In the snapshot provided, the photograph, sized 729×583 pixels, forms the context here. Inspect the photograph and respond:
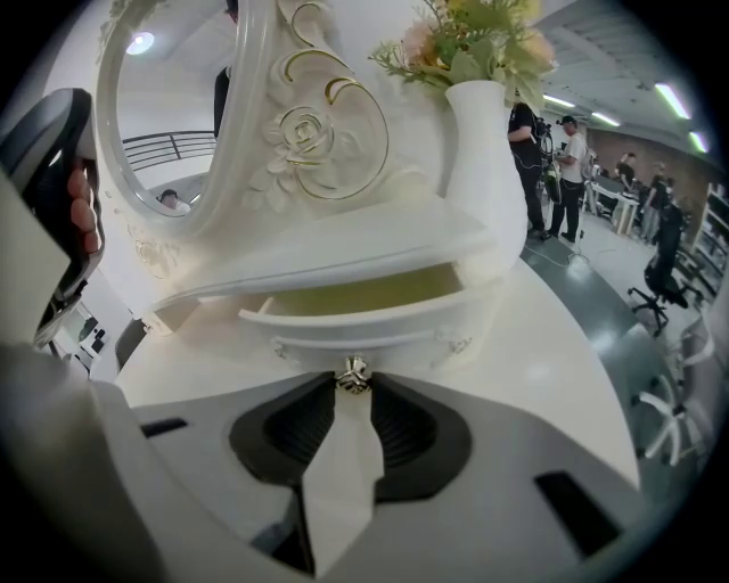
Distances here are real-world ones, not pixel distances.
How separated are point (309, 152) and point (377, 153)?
0.07 m

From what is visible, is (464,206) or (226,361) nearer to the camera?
(464,206)

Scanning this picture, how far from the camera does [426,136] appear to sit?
0.15m

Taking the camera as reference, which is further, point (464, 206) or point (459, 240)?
point (464, 206)

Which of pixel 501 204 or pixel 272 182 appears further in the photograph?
pixel 272 182

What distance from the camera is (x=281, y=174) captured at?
0.17m

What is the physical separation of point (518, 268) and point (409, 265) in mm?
180

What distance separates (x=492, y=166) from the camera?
0.394 feet

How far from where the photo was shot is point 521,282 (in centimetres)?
15.9

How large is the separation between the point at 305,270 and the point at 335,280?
0.070 ft

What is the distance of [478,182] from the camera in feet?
0.43

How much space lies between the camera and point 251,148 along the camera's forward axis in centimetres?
14.8

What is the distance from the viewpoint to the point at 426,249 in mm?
89

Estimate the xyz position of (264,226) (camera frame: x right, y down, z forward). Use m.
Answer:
(-0.138, -0.092, 0.221)

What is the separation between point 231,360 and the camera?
197mm

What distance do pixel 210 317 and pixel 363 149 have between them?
1.300 ft

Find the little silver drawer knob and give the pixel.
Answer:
(353, 374)

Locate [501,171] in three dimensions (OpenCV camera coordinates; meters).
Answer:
(0.136, -0.115, 0.119)
